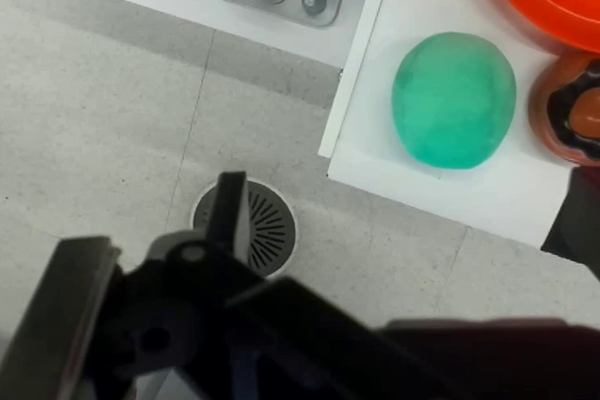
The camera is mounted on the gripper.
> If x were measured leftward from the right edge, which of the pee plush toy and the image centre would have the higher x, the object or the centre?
The centre.
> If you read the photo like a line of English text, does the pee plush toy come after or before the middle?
After.
